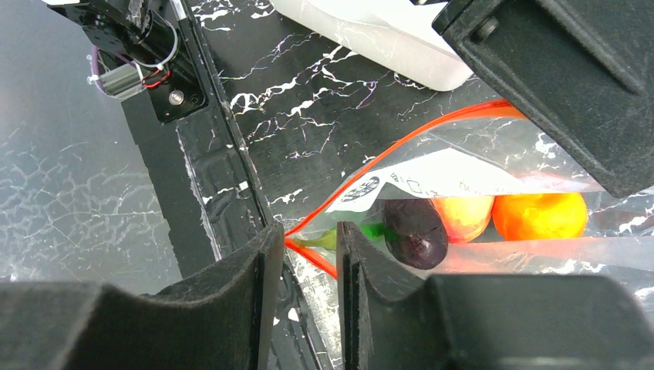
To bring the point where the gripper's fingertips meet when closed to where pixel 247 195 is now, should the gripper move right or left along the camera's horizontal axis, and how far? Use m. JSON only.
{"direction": "left", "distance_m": 0.089}

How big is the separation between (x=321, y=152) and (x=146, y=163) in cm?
22.6

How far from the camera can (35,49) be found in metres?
0.466

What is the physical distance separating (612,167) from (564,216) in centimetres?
21.4

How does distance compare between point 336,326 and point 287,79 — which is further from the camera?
point 287,79

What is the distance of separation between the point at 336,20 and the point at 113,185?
345 millimetres

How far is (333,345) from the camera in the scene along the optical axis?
14.92 inches

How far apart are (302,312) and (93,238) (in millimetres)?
288

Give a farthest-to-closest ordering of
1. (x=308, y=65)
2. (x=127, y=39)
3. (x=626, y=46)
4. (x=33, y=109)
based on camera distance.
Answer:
(x=33, y=109)
(x=308, y=65)
(x=127, y=39)
(x=626, y=46)

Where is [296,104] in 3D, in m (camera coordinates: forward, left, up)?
(0.409, 0.038, 0.103)

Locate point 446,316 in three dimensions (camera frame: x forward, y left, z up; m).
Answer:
(0.033, -0.012, -0.013)

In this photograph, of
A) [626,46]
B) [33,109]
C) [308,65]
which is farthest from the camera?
[33,109]

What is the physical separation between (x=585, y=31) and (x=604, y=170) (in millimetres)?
44

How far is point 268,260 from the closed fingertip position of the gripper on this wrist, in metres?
0.046

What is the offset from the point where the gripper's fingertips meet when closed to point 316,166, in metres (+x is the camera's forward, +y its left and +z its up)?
(0.250, 0.005, 0.043)

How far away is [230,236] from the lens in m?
0.405

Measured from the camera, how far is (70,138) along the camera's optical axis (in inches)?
17.54

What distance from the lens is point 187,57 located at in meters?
0.428

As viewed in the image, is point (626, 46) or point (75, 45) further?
point (75, 45)

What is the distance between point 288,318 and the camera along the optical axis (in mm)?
389

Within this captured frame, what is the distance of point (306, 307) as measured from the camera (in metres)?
0.387

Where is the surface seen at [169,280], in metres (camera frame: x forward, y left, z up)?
(0.407, 0.194, -0.113)

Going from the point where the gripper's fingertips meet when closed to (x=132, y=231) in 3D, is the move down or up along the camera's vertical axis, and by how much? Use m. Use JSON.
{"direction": "down", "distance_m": 0.038}

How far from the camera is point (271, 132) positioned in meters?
0.409

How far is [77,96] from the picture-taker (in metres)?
0.450

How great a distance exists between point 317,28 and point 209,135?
0.610 feet
